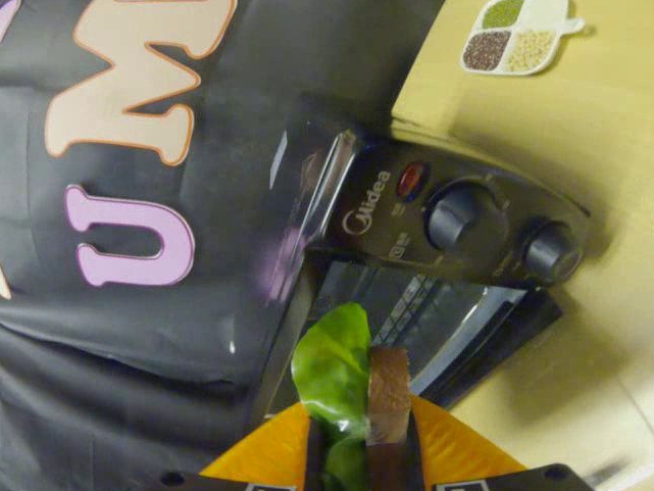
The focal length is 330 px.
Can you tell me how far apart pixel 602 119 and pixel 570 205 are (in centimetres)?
13.7

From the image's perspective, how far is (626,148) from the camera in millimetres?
168

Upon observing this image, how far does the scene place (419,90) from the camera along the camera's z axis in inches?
19.34

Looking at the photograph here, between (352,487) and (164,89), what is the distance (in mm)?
662

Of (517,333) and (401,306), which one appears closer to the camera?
(517,333)

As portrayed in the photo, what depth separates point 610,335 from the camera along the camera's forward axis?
16.5cm

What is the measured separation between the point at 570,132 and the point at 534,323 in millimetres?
194

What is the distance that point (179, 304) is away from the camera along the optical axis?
2.578 ft

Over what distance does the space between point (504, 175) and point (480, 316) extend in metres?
0.174

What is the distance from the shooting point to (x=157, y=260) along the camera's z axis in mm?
705

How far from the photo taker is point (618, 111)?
0.171 metres

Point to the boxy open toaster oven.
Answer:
[439, 241]

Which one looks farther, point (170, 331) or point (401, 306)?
point (170, 331)

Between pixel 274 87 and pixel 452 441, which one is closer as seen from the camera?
pixel 452 441

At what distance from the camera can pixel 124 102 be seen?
0.483m

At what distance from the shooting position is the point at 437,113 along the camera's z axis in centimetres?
43.3

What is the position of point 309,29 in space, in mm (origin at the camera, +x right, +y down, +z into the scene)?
(-45, -444, 478)

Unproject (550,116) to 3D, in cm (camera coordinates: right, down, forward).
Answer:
(20.4, -14.5, 24.1)
